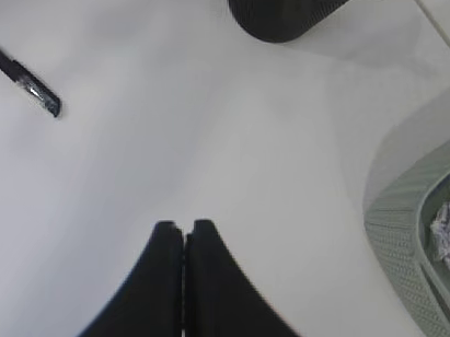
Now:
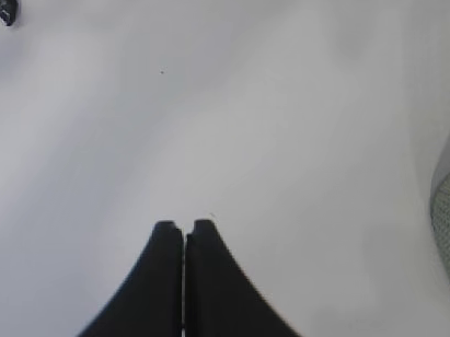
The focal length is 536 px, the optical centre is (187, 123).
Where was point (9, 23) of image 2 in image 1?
[55, 115]
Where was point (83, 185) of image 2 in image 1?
[110, 225]
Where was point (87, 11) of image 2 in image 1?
[107, 103]
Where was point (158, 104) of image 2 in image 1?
[159, 163]
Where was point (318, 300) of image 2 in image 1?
[291, 304]
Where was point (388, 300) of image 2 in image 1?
[344, 301]
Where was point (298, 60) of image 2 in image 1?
[254, 127]
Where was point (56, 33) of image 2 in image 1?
[87, 119]
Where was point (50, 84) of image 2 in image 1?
[84, 154]
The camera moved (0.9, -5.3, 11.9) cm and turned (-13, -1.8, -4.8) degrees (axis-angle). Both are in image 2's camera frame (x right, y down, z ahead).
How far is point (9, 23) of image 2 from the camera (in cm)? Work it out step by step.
Match in image 1: (55, 115)
Lens distortion: small
Corrected for the turn = (55, 115) rotated by (13, 1.8, 4.8) degrees = (75, -19)
Disparity in x = 75 - 9 = 66 px
Pixels from centre = 75 - 187 = -112 px
Depth = (focal length × move right - pixels from centre × move ahead) / disparity = (536 × 0.9 - (-112) × 11.9) / 66 = (482.4 - (-1332.8)) / 66 = 1815.2 / 66 = 27.5 cm
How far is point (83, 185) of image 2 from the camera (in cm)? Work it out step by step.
Match in image 1: (110, 225)
Lens distortion: small
Corrected for the turn = (110, 225) rotated by (13, 1.8, 4.8) degrees = (125, 96)
Disparity in y = 96 - 185 = -89 px
Pixels from centre = 96 - 123 = -27 px
Depth = (focal length × move down - pixels from centre × move ahead) / disparity = (536 × (-5.3) - (-27) × 11.9) / (-89) = (-2840.8 - (-321.3)) / (-89) = -2519.5 / (-89) = 28.3 cm
